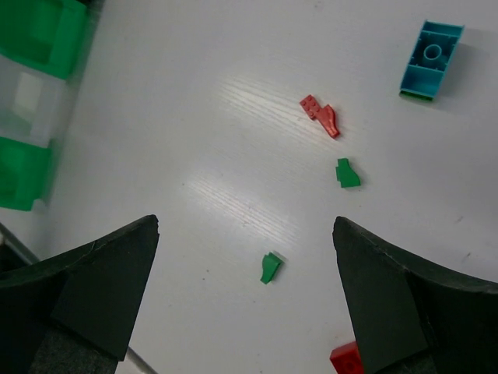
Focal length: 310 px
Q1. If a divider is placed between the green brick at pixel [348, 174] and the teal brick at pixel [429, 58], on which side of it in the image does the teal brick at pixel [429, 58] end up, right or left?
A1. Right

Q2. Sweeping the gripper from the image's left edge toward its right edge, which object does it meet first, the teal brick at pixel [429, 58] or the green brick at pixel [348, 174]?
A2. The green brick

